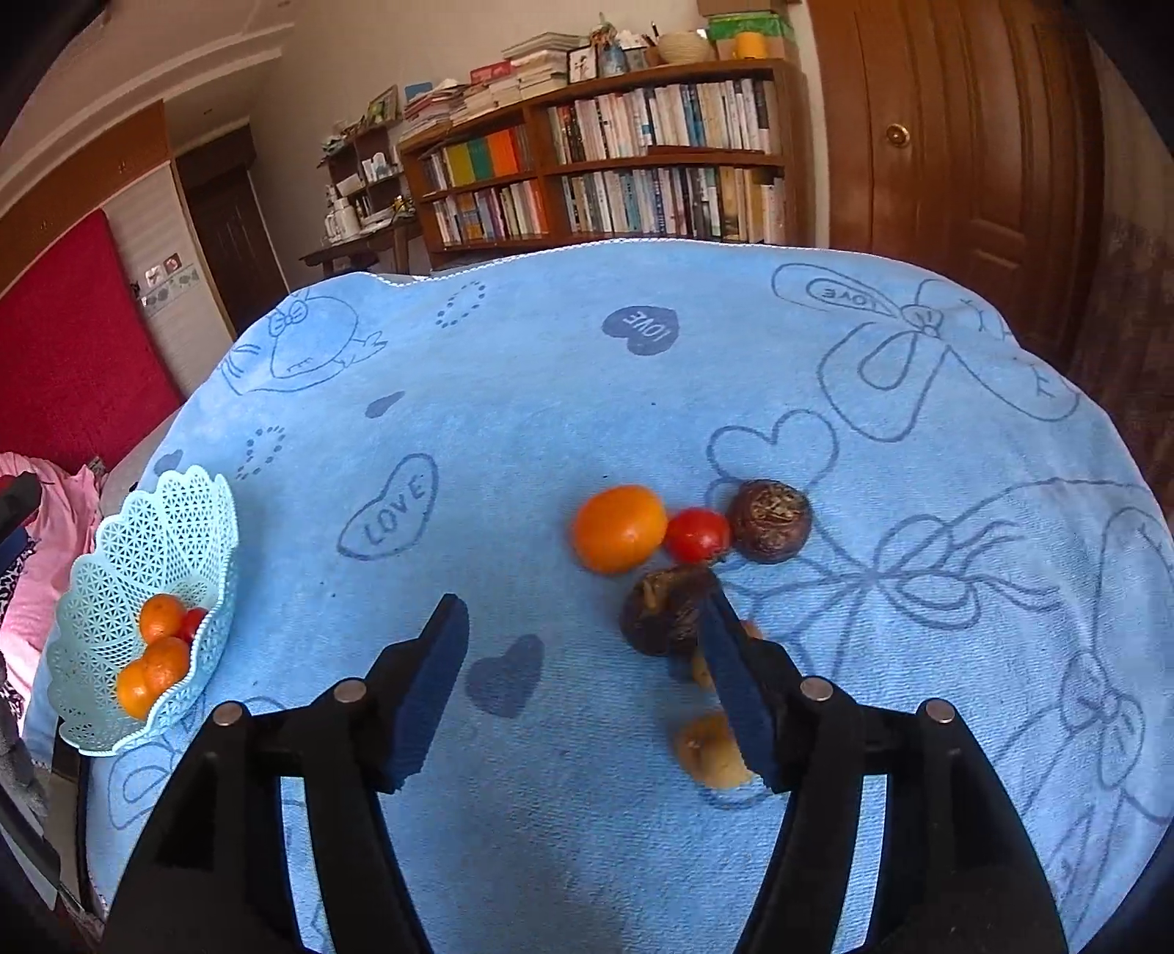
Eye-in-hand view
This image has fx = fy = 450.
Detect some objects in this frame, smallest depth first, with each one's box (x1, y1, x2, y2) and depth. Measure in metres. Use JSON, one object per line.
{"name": "yellow potato", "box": [674, 711, 754, 789], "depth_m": 0.120}
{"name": "orange fruit", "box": [572, 485, 668, 575], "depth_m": 0.182}
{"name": "red cherry tomato", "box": [664, 508, 732, 564], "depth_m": 0.182}
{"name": "wooden bookshelf", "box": [398, 60, 814, 267], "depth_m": 0.806}
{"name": "wooden bookshelf", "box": [318, 118, 404, 213], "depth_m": 1.988}

